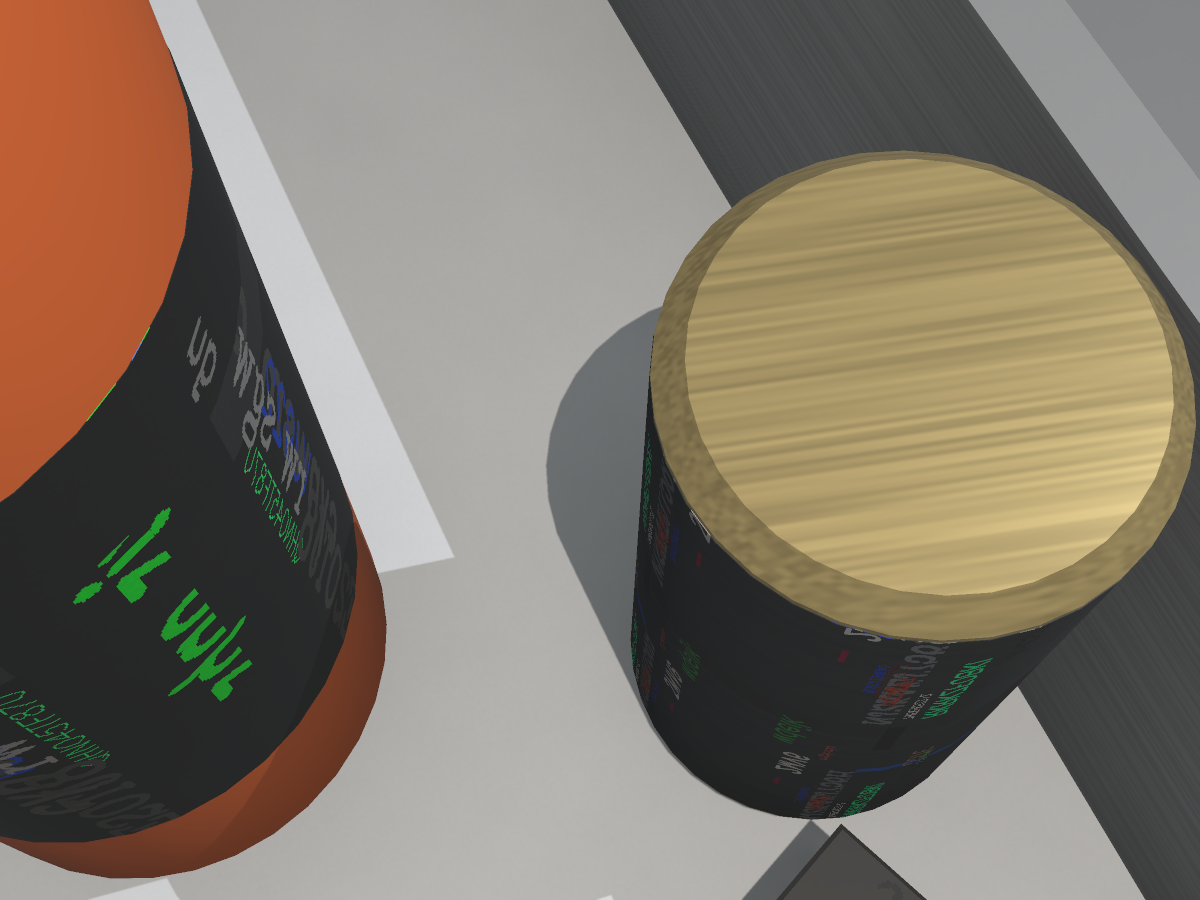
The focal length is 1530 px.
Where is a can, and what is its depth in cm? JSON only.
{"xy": [889, 469], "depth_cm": 17.7}
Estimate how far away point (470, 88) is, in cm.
34.6
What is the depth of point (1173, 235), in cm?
19.2
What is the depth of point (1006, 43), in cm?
20.3
